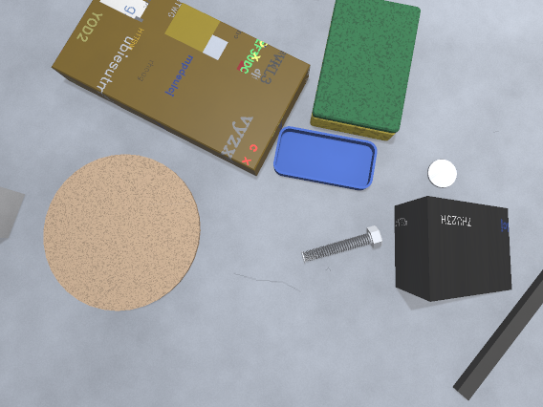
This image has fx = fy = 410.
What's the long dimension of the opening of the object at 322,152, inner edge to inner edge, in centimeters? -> 6.4 cm
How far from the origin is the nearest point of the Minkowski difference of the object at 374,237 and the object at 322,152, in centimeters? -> 2.5 cm
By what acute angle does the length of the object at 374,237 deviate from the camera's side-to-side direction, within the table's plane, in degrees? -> 15°
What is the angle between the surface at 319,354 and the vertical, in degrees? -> 90°
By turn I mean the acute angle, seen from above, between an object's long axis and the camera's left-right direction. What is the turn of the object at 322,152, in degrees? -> 11°
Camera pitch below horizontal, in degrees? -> 85°
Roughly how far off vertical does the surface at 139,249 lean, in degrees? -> 90°
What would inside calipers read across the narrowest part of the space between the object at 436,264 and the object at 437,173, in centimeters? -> 1.3 cm
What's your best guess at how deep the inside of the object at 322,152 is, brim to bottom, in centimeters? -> 0.8 cm
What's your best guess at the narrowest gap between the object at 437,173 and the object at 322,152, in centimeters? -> 3.8 cm
